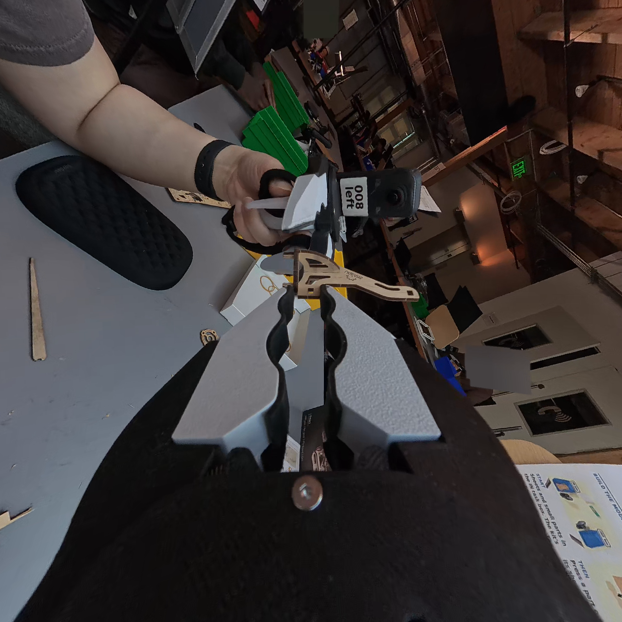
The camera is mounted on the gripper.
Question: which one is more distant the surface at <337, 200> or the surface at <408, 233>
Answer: the surface at <408, 233>

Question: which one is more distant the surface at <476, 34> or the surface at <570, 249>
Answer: the surface at <570, 249>

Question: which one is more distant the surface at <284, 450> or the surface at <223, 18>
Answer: the surface at <223, 18>

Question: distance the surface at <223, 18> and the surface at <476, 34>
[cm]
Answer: 509.1 centimeters

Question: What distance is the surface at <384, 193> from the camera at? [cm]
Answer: 26.0 centimeters

